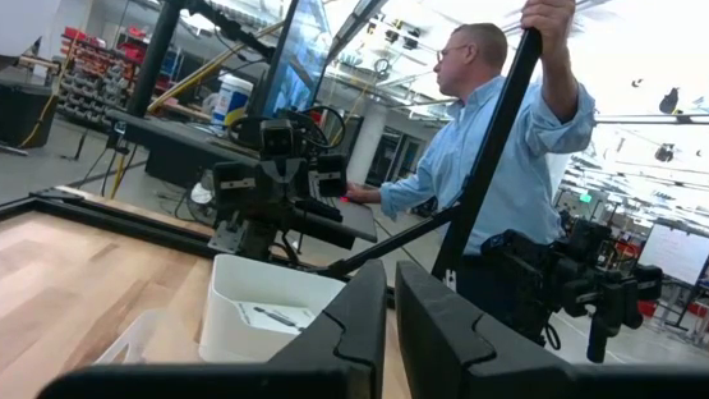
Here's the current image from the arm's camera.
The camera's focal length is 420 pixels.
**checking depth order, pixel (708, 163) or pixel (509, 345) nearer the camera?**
pixel (509, 345)

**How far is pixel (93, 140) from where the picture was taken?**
4.03 metres

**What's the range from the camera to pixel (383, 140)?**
4.57 metres

